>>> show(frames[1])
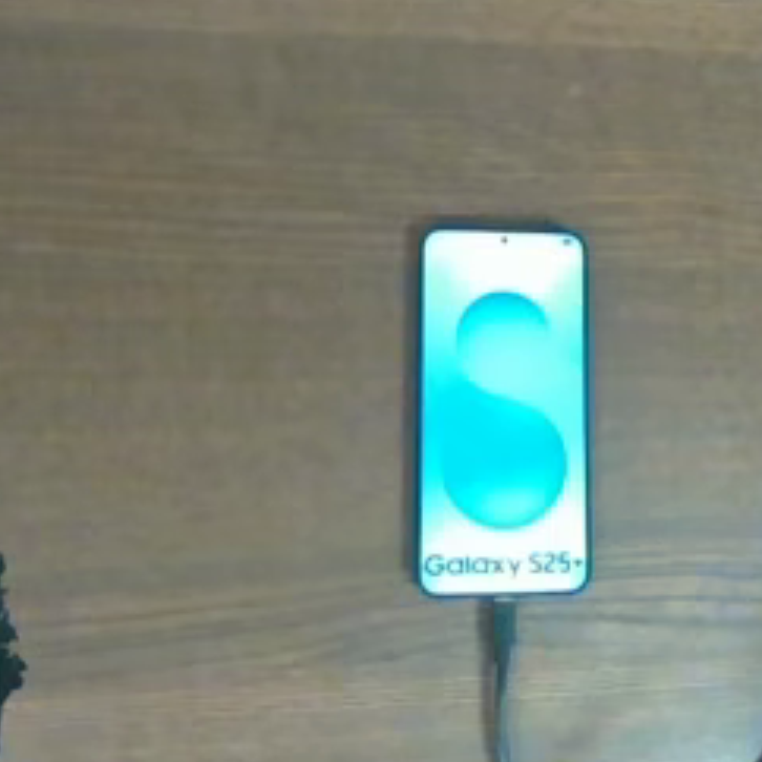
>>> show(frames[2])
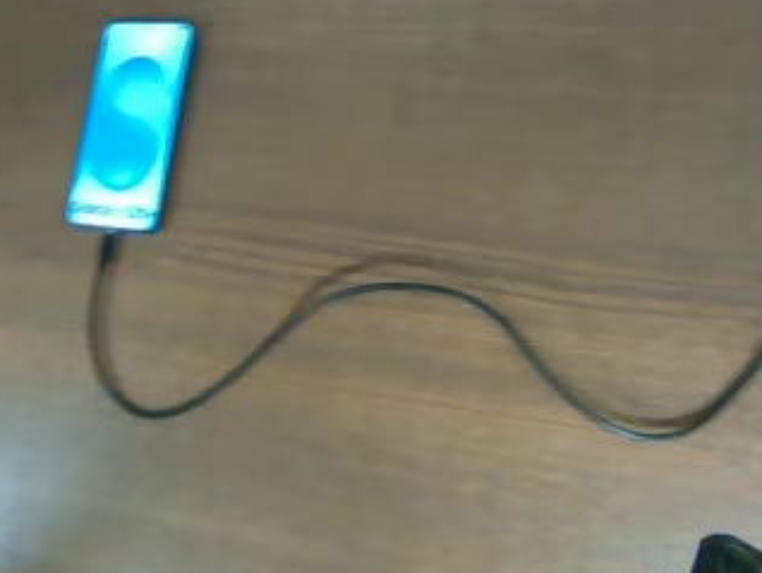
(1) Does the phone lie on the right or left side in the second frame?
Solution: left
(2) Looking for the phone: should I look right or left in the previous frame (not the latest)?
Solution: right
